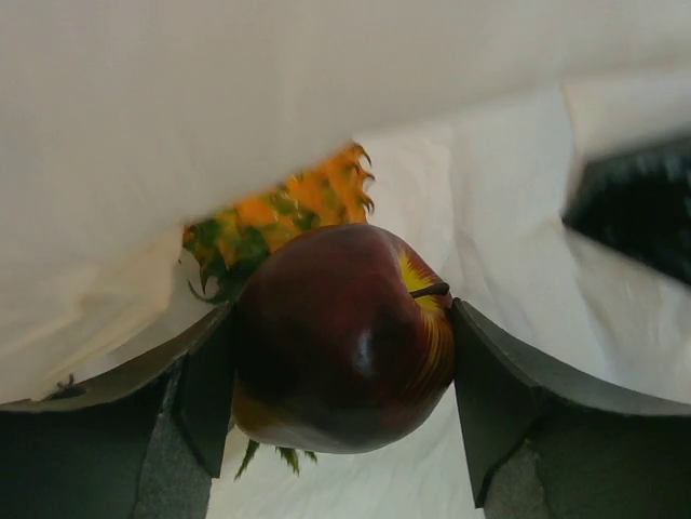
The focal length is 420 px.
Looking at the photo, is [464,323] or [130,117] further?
[130,117]

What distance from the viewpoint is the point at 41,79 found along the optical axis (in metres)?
0.234

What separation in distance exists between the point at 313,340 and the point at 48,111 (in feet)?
0.724

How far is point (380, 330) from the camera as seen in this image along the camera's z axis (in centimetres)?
11.5

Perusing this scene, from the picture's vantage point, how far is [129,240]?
0.235 metres

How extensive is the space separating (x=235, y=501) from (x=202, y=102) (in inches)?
9.58

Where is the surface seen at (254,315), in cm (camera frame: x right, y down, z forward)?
(-2.9, 1.6, 12.7)

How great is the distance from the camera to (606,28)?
44.4cm

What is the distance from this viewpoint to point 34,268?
0.684ft

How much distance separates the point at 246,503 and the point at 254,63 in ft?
0.926

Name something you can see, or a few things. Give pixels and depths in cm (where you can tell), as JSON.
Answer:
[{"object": "dark plum", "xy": [335, 346], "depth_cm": 11.4}, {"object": "pineapple", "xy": [285, 211]}]

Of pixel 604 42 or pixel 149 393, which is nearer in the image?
pixel 149 393

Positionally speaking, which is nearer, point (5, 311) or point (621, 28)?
point (5, 311)

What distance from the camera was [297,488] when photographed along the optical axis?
24.9 cm

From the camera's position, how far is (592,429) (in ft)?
0.206

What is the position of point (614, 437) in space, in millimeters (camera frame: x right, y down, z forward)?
(37, 25, 59)

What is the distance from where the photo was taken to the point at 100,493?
6.8 cm

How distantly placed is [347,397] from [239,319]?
4.3 centimetres
